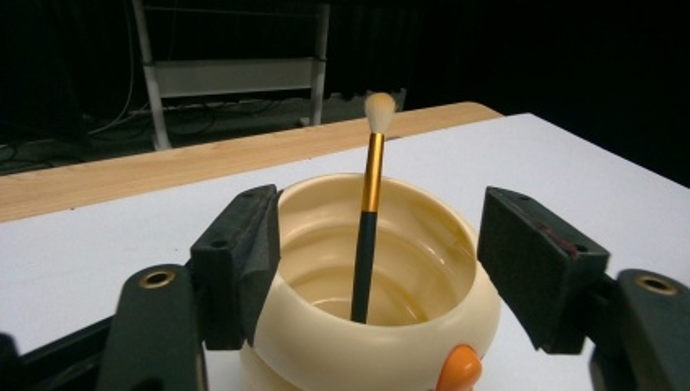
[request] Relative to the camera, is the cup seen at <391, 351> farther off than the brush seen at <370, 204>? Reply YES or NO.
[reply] NO.
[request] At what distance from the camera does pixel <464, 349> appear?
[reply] Roughly 10.5cm.
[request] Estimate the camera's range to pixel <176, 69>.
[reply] Roughly 140.9cm.
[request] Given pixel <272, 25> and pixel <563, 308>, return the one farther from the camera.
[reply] Pixel <272, 25>.
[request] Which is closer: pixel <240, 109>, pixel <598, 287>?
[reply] Pixel <598, 287>.
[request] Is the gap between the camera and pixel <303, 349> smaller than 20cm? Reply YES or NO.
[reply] YES.
